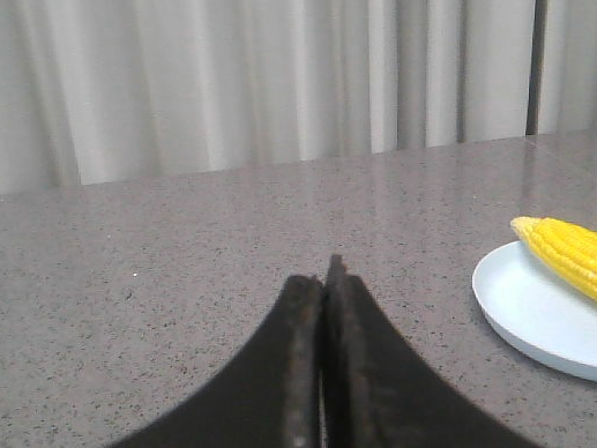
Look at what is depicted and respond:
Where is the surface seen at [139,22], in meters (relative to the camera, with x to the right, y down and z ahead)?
(-0.210, -0.266, 0.747)

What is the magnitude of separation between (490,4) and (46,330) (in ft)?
2.271

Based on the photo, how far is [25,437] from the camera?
1.226 feet

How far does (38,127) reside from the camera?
2.573ft

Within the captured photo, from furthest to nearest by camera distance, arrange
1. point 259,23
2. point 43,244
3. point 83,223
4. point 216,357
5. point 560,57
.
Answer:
1. point 560,57
2. point 259,23
3. point 83,223
4. point 43,244
5. point 216,357

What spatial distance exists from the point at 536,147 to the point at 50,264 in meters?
0.646

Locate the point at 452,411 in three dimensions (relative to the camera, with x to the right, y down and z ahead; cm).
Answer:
(1.9, 2.3, 7.2)

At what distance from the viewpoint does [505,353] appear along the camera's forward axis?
1.317 ft

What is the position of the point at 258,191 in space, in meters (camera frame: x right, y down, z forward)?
(-0.052, -0.042, 0.725)

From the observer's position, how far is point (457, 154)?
0.794 metres

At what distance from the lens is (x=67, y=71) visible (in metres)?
0.736

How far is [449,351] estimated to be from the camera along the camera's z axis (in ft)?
1.339

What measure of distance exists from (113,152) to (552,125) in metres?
0.657

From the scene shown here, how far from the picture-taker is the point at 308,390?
78mm

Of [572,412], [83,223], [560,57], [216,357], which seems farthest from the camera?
[560,57]

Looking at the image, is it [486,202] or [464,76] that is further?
[464,76]

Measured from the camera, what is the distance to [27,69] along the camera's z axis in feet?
2.468

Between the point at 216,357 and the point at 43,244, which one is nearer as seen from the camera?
the point at 216,357

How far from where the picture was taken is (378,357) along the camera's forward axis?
0.086 metres

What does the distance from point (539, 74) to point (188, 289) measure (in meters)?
0.627

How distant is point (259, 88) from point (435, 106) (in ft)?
0.863

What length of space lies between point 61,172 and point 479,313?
2.035ft

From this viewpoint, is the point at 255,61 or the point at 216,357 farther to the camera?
the point at 255,61
